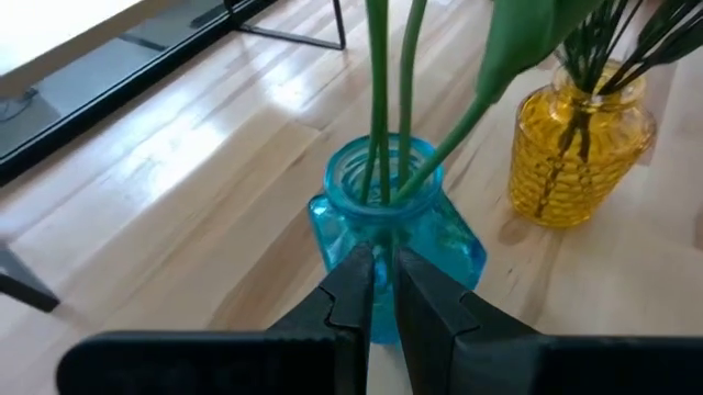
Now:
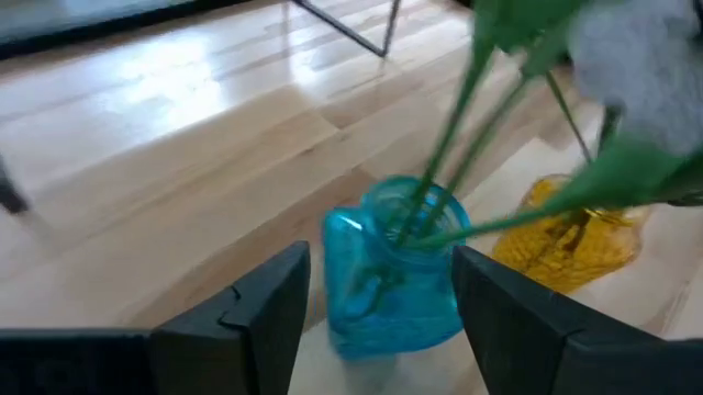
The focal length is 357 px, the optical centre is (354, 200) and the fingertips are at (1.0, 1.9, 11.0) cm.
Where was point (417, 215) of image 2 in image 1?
[389, 170]
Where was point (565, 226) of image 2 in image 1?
[568, 135]
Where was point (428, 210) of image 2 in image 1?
[394, 158]
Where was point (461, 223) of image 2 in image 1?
[428, 154]
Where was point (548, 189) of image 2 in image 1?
[536, 105]
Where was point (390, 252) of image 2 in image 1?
[380, 214]
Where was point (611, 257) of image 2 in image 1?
[623, 147]
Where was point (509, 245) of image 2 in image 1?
[519, 177]
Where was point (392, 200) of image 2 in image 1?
[358, 166]
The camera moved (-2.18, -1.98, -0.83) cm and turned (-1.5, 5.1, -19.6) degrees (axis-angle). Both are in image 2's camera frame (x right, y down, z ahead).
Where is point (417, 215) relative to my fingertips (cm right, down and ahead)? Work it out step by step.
Match in image 1: (389, 170)
Lens distortion: small
Corrected for the turn = (389, 170) rotated by (1.5, -5.1, 19.6) degrees = (367, 169)
Parallax in x = 367 - 417 = -50 px
Pixels from centre = 367 - 354 = 13 px
Depth = (focal length * move right - pixels from centre * move ahead) / parallax = (357 * (-2.18) - 13 * (-0.83)) / (-50) = (-778.26 - (-10.79)) / (-50) = -767.47 / (-50) = 15.3 cm
Right of the camera = (x - centre x) * depth / focal length = (417 - 354) * 15.3 / 357 = 2.7 cm
Down from the camera = (y - centre y) * depth / focal length = (215 - 200) * 15.3 / 357 = 0.6 cm
From the fingertips = (right, down, depth) - fingertips = (2.7, 0.6, 15.3) - (1.0, 1.9, 11.0) = (1.7, -1.3, 4.3) cm
Between the fingers? no
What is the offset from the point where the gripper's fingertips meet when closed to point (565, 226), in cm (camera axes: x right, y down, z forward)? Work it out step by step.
Match in image 1: (568, 135)
Lens distortion: small
Corrected for the turn = (568, 135) rotated by (1.5, -5.1, 19.6) degrees = (538, 196)
Parallax in y = 196 - 226 = -30 px
Pixels from centre = 196 - 200 = -4 px
Depth = (focal length * move down - pixels from centre * move ahead) / parallax = (357 * (-1.98) - (-4) * (-0.83)) / (-30) = (-706.86 - 3.32) / (-30) = -710.18 / (-30) = 23.7 cm
Right of the camera: about 14.2 cm
Down from the camera: about 1.8 cm
From the fingertips = (right, down, depth) - fingertips = (14.2, 1.8, 23.7) - (1.0, 1.9, 11.0) = (13.2, -0.1, 12.7) cm
Between the fingers? no
